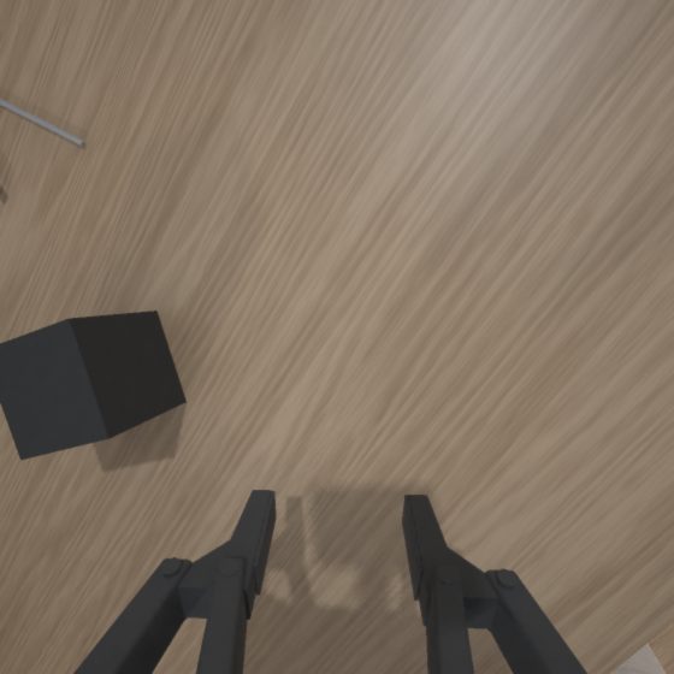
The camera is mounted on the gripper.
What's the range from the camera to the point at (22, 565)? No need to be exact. roughly 23cm
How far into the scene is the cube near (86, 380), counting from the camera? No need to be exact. roughly 14cm
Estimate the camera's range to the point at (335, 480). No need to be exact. roughly 17cm
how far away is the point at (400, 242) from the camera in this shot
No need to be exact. roughly 15cm
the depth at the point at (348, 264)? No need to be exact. roughly 16cm
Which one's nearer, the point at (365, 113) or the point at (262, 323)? the point at (365, 113)
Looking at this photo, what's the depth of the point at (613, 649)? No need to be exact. roughly 15cm
